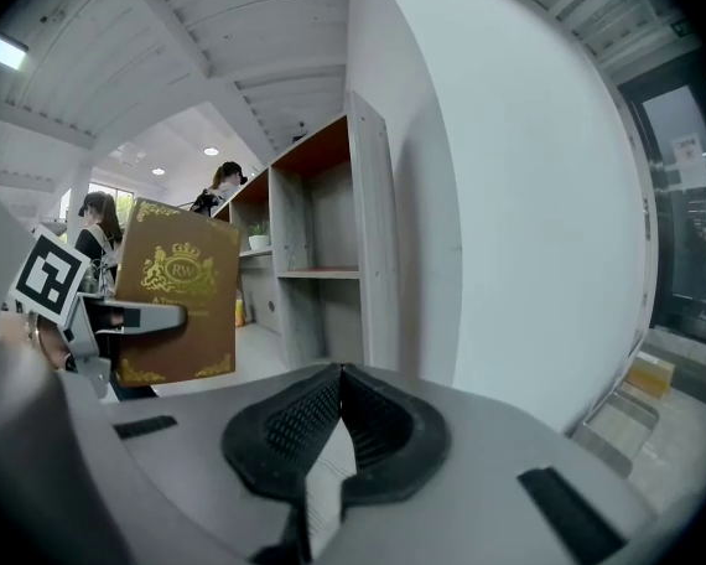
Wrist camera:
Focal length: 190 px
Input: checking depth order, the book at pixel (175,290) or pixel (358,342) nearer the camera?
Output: The book at pixel (175,290)
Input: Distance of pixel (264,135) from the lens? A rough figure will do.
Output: Approx. 2028 mm
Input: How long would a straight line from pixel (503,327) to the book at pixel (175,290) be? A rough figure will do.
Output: Approx. 482 mm
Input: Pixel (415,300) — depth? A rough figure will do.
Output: Approx. 392 mm
